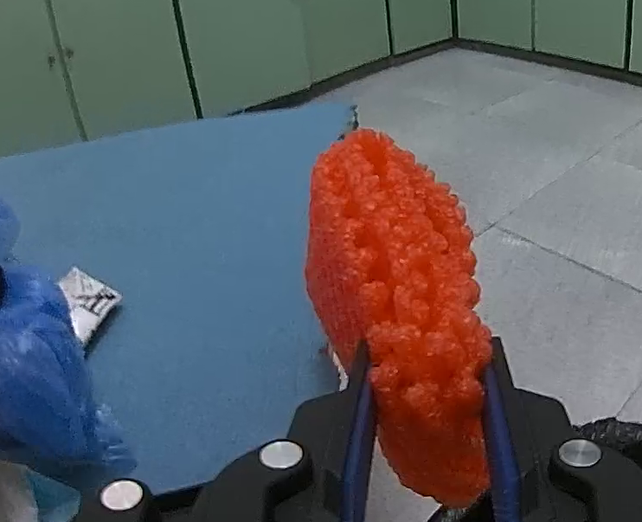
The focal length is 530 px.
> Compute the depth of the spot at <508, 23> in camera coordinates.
It's roughly 2165 millimeters from the lens.
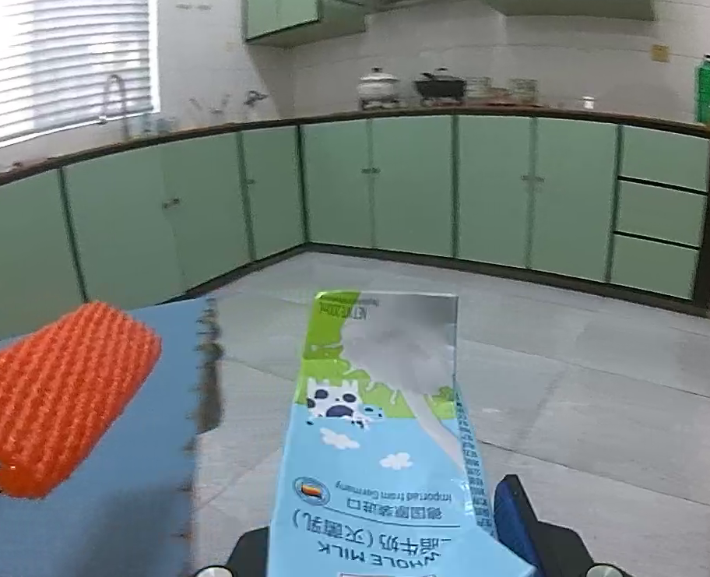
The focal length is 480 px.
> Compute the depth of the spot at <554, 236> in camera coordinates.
It's roughly 1967 millimeters from the lens.
